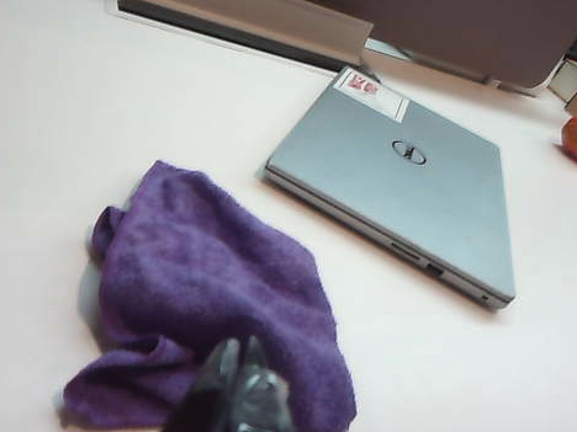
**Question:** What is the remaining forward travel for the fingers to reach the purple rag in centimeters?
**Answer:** 16.7

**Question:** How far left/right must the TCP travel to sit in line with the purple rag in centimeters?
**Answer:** left: 4.5

